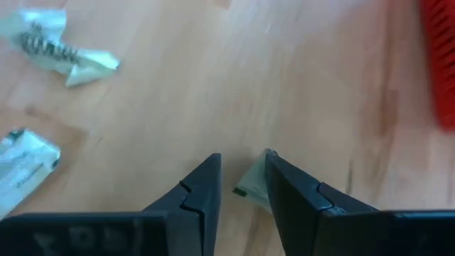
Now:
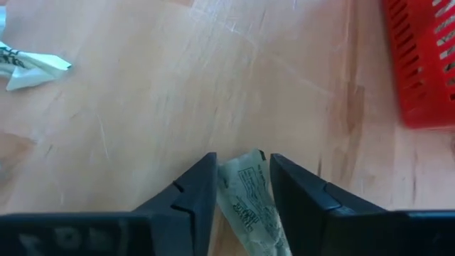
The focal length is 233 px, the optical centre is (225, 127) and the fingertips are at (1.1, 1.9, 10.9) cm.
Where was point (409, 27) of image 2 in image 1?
[448, 30]
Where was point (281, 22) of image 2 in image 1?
[315, 25]
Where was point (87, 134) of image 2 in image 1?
[132, 128]
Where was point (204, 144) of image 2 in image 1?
[239, 142]
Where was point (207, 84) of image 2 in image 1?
[243, 85]
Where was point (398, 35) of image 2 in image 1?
[436, 38]
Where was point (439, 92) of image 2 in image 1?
out of view
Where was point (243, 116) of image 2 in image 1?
[276, 117]
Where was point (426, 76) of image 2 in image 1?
out of view
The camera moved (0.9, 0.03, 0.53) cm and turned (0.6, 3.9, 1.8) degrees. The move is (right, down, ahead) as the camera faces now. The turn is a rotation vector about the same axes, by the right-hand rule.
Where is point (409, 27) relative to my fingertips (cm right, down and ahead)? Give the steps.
In image 1: (448, 30)
Lens distortion: small
Corrected for the turn = (448, 30) rotated by (-0.6, -3.9, -1.8) degrees = (416, 32)
Disparity in x = 416 − 409 = 7 px, too small to triangulate
Estimated depth ≈ 12.1 cm
Right of the camera ≈ 9.7 cm
Down from the camera ≈ -5.3 cm
Offset = (right, down, depth) − fingertips = (9.7, -5.3, 12.1) − (1.1, 1.9, 10.9) = (8.6, -7.2, 1.2) cm
Is that point where the fingertips would close? no
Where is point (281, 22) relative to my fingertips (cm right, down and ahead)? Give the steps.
In image 1: (315, 25)
Lens distortion: small
Corrected for the turn = (315, 25) rotated by (-0.6, -3.9, -1.8) degrees = (294, 28)
Disparity in x = 294 − 281 = 13 px
Pixels from centre = 294 − 225 = 69 px
Depth = (focal length × move right − pixels from centre × move ahead) / disparity = (233 × 0.9 − 69 × 0.53) / 13 = (209.7 − 36.57) / 13 = 173.13 / 13 = 13.3 cm
Right of the camera = (x − centre x) × depth / focal length = (281 − 225) × 13.3 / 233 = 3.2 cm
Down from the camera = (y − centre y) × depth / focal length = (22 − 127) × 13.3 / 233 = -6.0 cm
Offset = (right, down, depth) − fingertips = (3.2, -6.0, 13.3) − (1.1, 1.9, 10.9) = (2.1, -7.9, 2.4) cm
Is that point where the fingertips would close? no
